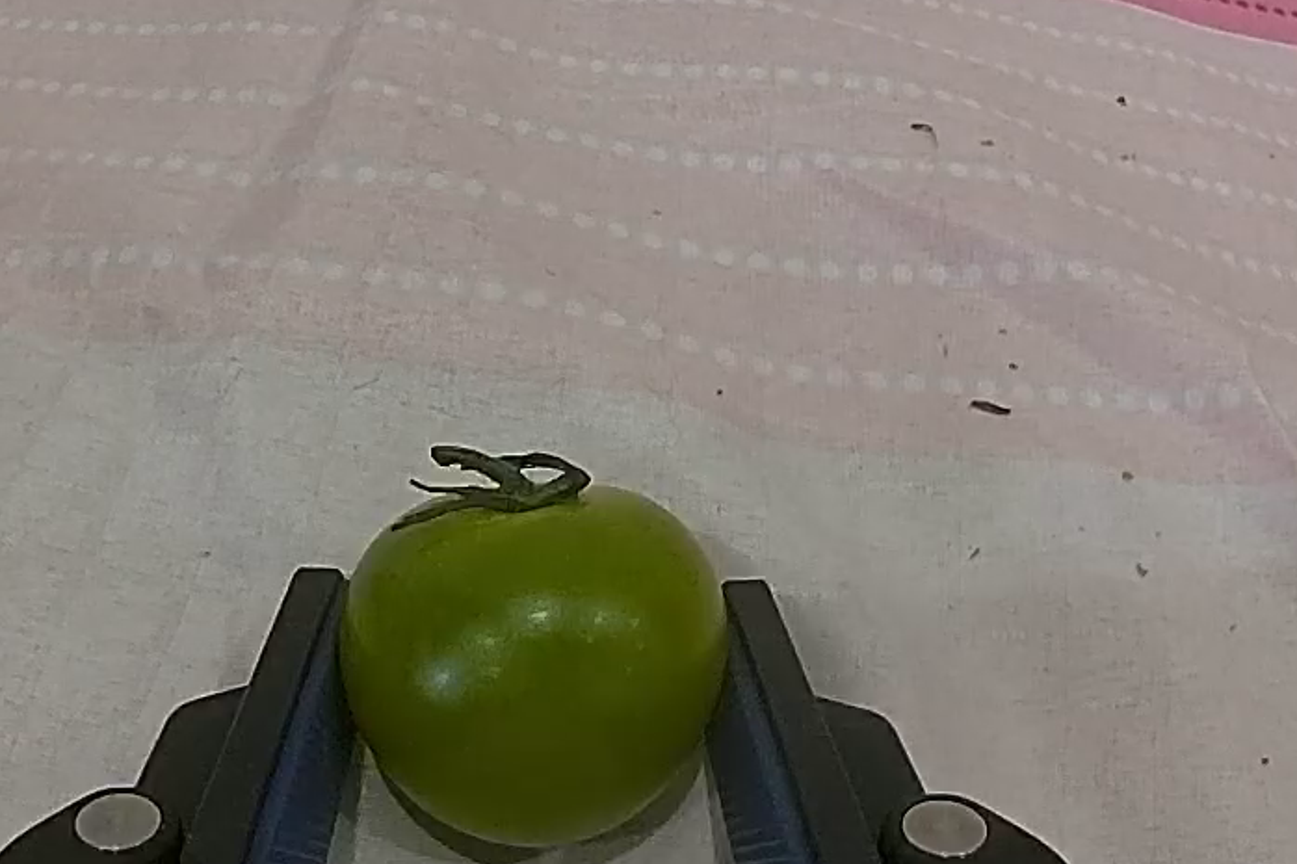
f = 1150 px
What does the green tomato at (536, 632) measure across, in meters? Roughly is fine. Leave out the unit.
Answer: 0.04
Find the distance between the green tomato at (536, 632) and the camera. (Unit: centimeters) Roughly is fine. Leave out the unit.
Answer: 10
